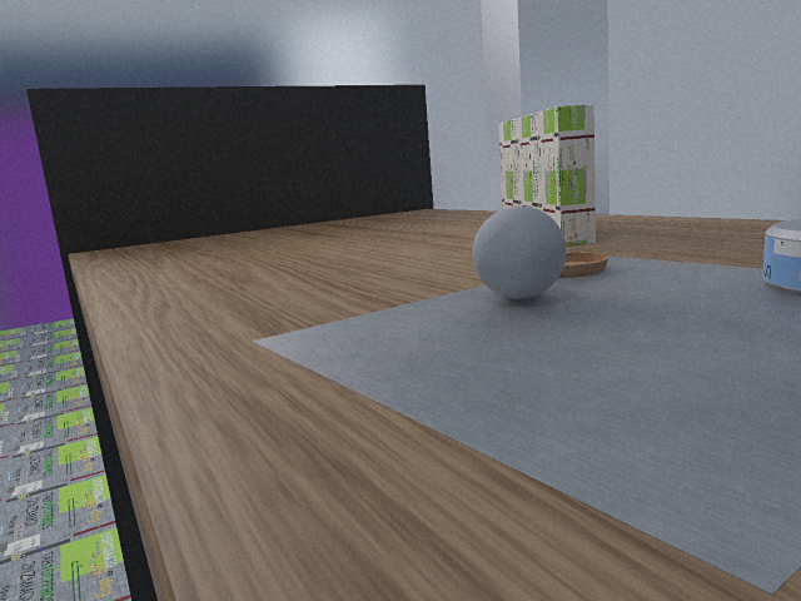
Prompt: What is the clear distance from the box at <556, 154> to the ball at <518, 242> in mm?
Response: About 185 mm.

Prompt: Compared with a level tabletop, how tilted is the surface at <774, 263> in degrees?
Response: About 90 degrees.

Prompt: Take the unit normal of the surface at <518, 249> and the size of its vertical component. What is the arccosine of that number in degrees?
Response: About 78 degrees.

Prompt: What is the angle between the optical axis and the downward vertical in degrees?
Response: About 78 degrees.

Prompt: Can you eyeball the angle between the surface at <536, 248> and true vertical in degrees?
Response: About 12 degrees.

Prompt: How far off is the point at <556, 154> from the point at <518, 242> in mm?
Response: About 250 mm.

